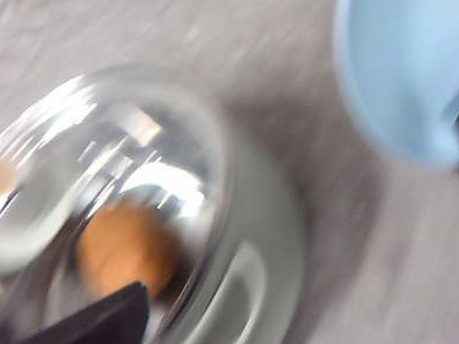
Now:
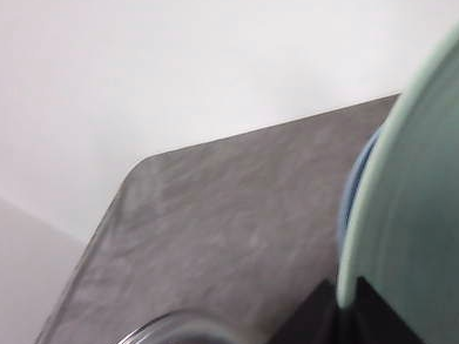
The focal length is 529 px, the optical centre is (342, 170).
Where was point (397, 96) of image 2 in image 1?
out of view
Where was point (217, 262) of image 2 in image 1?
[149, 50]
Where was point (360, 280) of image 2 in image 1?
on the gripper
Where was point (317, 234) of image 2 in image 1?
[272, 32]
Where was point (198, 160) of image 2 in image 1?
out of view
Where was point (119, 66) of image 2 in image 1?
out of view
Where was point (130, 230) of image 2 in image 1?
[38, 6]
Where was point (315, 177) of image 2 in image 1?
out of view
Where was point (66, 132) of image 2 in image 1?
out of view
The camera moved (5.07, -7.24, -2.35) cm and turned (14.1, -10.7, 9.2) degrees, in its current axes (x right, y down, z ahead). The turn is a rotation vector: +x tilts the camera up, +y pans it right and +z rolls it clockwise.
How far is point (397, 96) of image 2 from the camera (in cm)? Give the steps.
Same point in image 1: out of view, so can't triangulate
Depth: about 67.0 cm
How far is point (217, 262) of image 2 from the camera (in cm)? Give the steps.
Same point in image 1: (149, 50)
Lens distortion: small
Corrected for the turn = (149, 50) rotated by (-14.1, 10.7, -9.2) degrees = (252, 207)
Parallax in y = 207 - 262 = -55 px
Pixels from centre = 207 - 170 = 37 px
Depth = (focal length * move down - pixels from centre * move ahead) / parallax = (529 * (-7.24) - 37 * (-2.35)) / (-55) = (-3829.96 - (-86.95)) / (-55) = -3743.01 / (-55) = 68.1 cm
